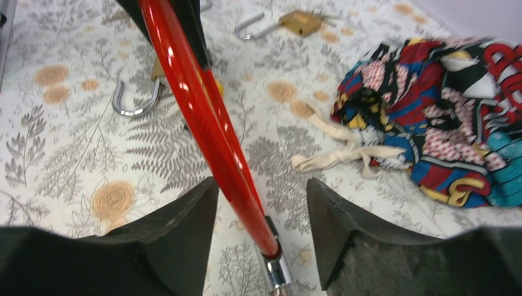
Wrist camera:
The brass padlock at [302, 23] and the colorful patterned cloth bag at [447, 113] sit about 26 centimeters from each other.
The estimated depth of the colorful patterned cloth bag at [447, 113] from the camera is 29 centimeters.
